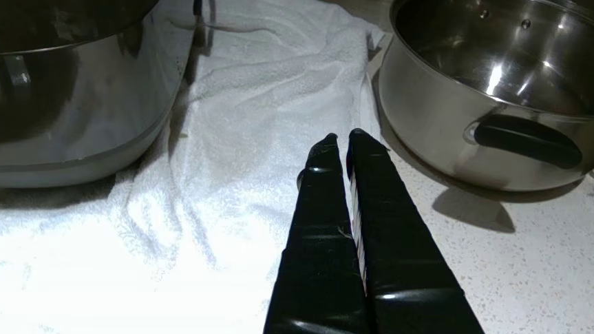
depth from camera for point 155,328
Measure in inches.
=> 10.4 inches
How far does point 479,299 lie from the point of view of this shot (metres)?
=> 0.293 metres
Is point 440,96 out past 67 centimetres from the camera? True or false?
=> false
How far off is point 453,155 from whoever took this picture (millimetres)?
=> 345 millimetres
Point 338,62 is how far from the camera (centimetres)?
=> 46.4 centimetres
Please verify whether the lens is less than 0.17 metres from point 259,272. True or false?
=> false
